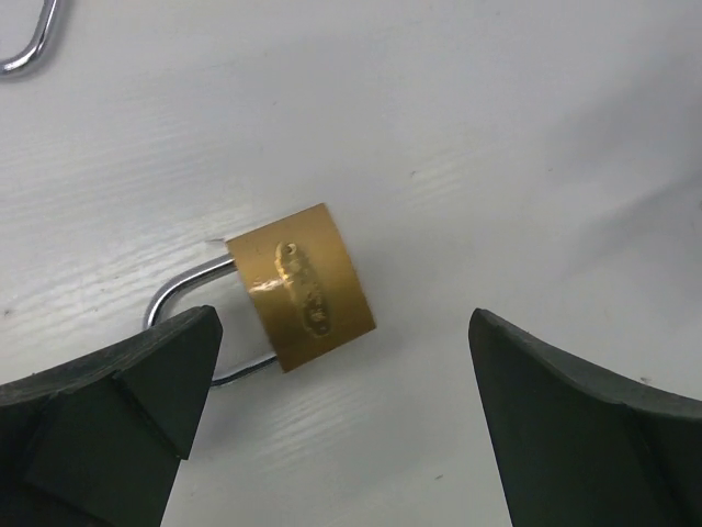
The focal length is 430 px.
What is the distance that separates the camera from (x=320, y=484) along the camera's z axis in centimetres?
21.3

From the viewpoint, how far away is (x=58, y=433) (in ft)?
0.238

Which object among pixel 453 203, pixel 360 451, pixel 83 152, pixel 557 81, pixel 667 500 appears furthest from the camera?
pixel 557 81

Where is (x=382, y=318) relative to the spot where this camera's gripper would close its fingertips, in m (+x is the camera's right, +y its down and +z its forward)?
(0.018, 0.011, 0.076)

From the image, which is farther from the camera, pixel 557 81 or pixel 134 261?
pixel 557 81

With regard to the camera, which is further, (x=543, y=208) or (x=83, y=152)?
(x=543, y=208)

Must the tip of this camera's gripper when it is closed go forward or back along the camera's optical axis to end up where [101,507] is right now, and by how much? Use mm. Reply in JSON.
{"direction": "back", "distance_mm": 64}

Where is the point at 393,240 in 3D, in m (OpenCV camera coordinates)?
(0.020, -0.014, 0.230)

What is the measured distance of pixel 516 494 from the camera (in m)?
0.107

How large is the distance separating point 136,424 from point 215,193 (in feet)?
0.432

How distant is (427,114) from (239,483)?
21.4 cm

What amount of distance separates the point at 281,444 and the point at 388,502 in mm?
66

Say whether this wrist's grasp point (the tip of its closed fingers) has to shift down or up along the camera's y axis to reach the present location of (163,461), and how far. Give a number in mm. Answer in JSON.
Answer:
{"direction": "down", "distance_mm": 35}

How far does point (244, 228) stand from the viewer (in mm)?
210

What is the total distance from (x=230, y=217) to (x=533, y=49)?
208mm

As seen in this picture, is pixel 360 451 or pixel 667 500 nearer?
pixel 667 500

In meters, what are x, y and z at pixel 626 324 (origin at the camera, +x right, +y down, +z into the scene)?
(0.171, 0.036, 0.268)

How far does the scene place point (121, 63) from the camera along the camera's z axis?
198 millimetres

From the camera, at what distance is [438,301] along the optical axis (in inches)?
9.24

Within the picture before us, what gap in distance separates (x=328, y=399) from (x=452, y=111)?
0.171 m

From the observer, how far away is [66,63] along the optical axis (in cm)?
19.2

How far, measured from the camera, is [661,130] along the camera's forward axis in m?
0.283

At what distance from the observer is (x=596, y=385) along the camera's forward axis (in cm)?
8.1

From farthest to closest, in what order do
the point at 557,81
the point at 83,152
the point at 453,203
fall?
the point at 557,81 → the point at 453,203 → the point at 83,152

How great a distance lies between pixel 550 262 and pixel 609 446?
204 mm

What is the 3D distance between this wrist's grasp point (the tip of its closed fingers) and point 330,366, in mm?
76

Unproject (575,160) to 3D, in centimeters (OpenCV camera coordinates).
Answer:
(13.6, -6.6, 26.4)
